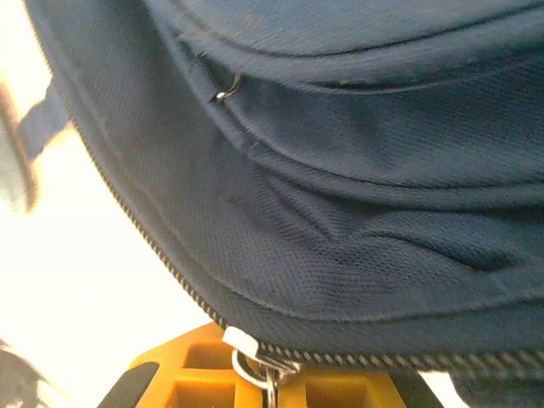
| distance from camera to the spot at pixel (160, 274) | 200 mm |
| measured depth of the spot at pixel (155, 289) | 205 mm |
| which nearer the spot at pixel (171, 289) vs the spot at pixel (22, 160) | the spot at pixel (171, 289) |
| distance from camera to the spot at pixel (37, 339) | 279 mm |
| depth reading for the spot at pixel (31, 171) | 233 mm |
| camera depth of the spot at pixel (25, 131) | 225 mm |
